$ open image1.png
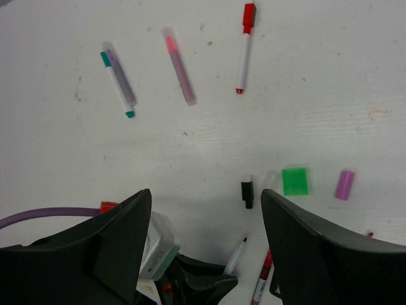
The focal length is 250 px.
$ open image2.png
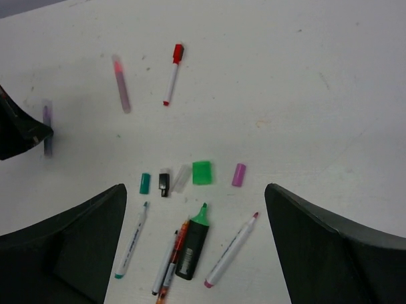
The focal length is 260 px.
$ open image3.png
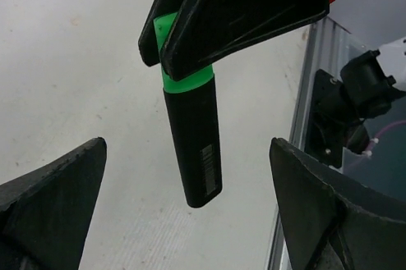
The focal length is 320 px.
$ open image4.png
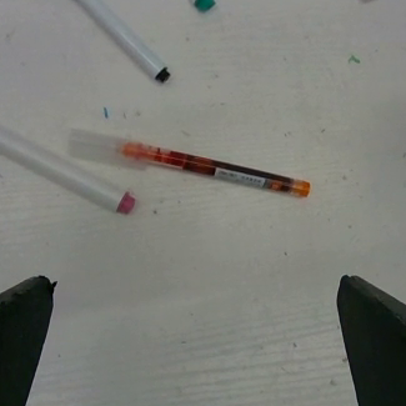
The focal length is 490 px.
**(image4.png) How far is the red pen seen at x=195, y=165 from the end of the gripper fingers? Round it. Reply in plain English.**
It's 6 inches.

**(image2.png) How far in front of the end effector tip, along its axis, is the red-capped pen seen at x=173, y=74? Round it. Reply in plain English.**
I'd say 11 inches.

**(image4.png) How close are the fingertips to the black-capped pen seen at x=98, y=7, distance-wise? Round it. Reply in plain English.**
Looks like 8 inches.

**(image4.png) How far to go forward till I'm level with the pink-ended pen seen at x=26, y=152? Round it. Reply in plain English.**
5 inches.

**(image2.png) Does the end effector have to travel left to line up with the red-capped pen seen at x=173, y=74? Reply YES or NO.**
YES

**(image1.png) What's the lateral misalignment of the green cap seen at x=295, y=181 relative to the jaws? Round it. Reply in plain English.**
It comes to 4 inches to the right.

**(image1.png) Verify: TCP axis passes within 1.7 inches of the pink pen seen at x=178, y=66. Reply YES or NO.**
NO

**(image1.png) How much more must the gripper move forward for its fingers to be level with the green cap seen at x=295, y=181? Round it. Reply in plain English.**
Around 3 inches forward.

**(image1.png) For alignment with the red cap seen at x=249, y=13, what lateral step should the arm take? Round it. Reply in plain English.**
It comes to 2 inches to the right.

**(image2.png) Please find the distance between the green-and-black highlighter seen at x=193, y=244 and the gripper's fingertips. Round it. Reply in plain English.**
Approximately 9 inches.

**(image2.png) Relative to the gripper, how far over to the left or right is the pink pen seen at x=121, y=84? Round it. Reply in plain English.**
Best guess: 5 inches to the left.

